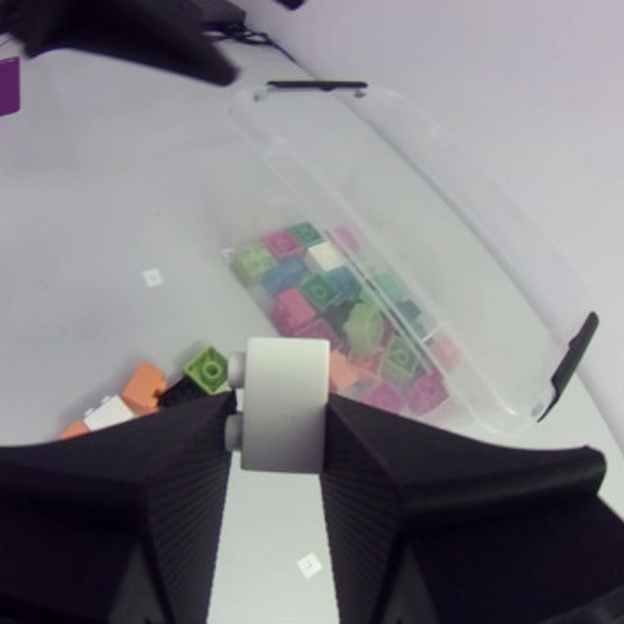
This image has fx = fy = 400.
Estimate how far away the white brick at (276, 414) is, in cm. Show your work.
True size: about 3.1 cm
Endpoints: (275, 472), (279, 337)
Apparent size = sqrt((279 - 275)^2 + (472 - 337)^2) = 135 px
Distance from the camera = focal length * true size / apparent size = 400 * 3.1 / 135 = 9.2 cm
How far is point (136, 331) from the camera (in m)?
0.328
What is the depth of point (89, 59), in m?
0.597
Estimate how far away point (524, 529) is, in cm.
3.6
